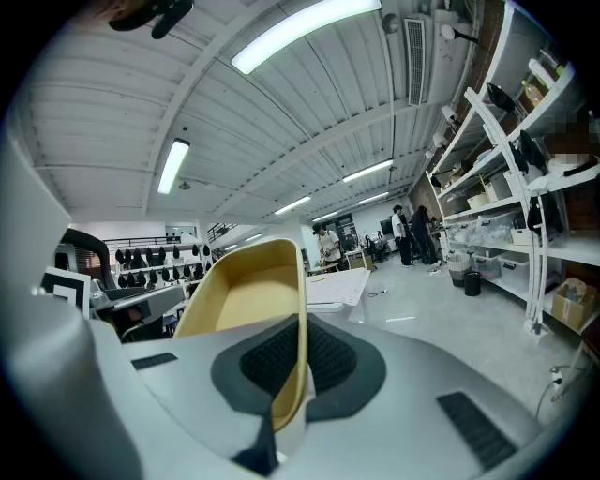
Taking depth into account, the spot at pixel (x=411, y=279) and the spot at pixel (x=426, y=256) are 0.99 meters apart.
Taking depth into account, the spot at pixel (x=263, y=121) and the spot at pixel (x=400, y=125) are 2.55 meters apart.
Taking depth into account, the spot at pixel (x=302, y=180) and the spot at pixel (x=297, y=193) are 0.76 meters apart.
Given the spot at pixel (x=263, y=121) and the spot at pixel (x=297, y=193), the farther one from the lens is the spot at pixel (x=297, y=193).
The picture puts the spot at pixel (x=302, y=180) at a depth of 3.54 meters.
